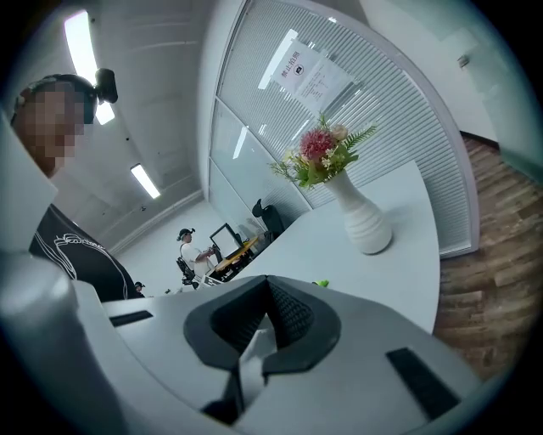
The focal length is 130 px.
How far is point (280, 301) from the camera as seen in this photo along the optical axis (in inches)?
3.36

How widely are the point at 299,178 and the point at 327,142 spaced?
107 millimetres

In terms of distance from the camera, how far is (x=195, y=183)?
13.086ft

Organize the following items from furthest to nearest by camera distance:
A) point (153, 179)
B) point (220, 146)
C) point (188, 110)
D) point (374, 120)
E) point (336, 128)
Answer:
point (153, 179), point (188, 110), point (220, 146), point (374, 120), point (336, 128)

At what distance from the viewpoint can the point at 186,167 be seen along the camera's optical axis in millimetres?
3446

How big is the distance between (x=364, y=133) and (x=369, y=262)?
26.7 cm

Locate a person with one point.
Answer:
[188, 249]

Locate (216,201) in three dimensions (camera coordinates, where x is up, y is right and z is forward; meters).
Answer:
(0.386, -1.516, 3.447)

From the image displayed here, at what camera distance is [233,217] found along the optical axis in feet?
9.96

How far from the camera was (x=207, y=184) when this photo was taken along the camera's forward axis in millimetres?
3108

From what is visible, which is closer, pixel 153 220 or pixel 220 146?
pixel 220 146

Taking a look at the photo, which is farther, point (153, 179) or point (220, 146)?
point (153, 179)

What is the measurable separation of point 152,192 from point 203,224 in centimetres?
187.9

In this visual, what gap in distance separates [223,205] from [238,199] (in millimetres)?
1087

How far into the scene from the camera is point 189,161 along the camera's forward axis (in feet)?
10.80

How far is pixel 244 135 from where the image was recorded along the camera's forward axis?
1.23 meters

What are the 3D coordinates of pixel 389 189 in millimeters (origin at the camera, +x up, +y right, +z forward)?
(106, 491, 414)

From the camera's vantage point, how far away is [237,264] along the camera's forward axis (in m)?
2.58
